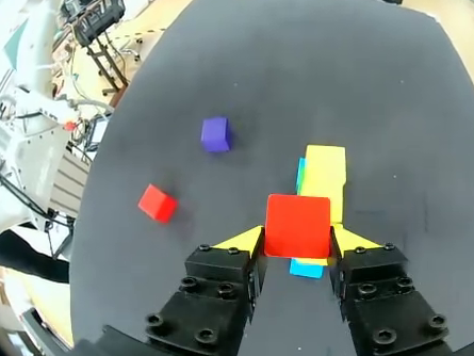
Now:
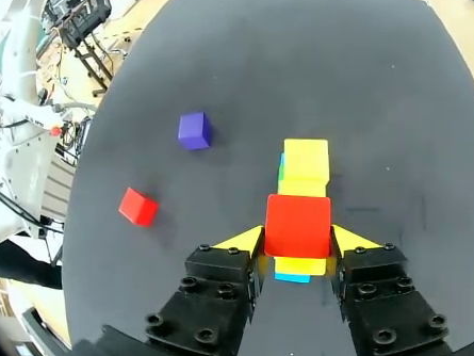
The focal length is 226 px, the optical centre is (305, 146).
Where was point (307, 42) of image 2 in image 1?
[322, 55]
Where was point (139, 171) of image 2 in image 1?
[158, 168]
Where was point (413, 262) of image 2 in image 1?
[414, 263]
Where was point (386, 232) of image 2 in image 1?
[389, 235]
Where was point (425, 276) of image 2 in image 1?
[425, 277]
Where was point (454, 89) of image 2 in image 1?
[458, 103]
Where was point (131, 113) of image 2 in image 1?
[151, 113]
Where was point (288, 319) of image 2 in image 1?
[297, 313]
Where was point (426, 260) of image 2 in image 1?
[428, 262]
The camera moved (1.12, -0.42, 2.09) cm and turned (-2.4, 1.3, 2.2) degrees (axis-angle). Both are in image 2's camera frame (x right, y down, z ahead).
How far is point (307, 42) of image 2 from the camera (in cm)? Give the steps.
Same point in image 1: (322, 55)
Lens distortion: too large to triangulate
Depth: about 33.1 cm
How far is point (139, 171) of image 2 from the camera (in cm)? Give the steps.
Same point in image 1: (158, 168)
Lens distortion: too large to triangulate
Depth: about 22.5 cm
